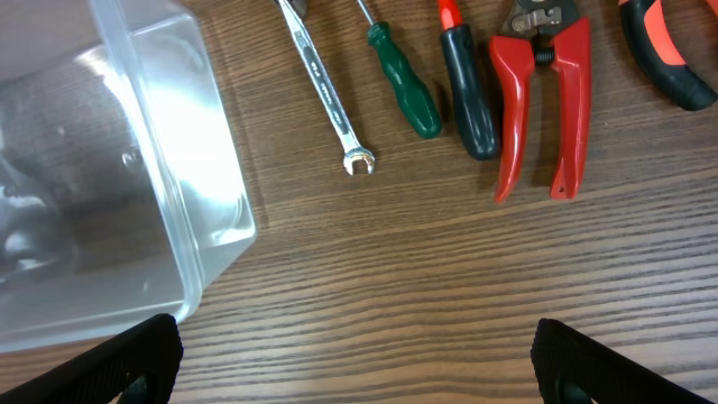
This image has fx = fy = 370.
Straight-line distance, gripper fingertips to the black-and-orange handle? approx. 21.3 centimeters
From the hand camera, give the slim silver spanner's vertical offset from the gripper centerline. up by 3.7 centimeters
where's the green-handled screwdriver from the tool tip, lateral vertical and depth right by 2.5 centimeters, up by 4.5 centimeters, forward by 14.9 centimeters
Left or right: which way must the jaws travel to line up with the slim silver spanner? left
